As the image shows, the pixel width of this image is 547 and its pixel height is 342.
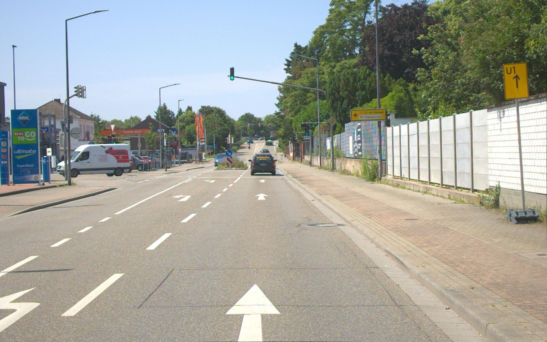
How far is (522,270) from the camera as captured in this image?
1123 cm

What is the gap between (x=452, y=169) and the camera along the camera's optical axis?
28.4 meters

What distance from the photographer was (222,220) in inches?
837

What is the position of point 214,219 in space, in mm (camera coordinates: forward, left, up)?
(21561, 1274, -1141)

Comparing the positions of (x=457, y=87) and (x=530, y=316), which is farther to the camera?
(x=457, y=87)

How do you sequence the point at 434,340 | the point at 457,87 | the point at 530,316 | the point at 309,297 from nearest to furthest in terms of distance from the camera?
the point at 434,340 → the point at 530,316 → the point at 309,297 → the point at 457,87

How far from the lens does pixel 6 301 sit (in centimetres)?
1011

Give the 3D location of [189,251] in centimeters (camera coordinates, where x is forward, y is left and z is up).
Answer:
(1474, 124, -126)

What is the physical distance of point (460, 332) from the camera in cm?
827

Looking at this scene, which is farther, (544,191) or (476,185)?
(476,185)

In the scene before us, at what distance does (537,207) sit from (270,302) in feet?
34.6

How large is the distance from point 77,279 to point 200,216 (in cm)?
1095

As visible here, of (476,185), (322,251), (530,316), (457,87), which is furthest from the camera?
(457,87)

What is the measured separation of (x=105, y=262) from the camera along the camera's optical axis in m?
13.4

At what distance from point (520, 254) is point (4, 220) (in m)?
15.8

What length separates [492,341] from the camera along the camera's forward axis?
7.84 m

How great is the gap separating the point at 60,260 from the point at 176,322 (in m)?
5.65

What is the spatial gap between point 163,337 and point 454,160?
20.9 m

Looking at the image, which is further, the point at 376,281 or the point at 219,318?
the point at 376,281

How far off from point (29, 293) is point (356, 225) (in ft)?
33.0

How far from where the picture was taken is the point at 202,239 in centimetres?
1667

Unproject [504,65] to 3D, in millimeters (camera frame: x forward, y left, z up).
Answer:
(20607, -4915, 2143)

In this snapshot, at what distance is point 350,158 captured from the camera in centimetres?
6048
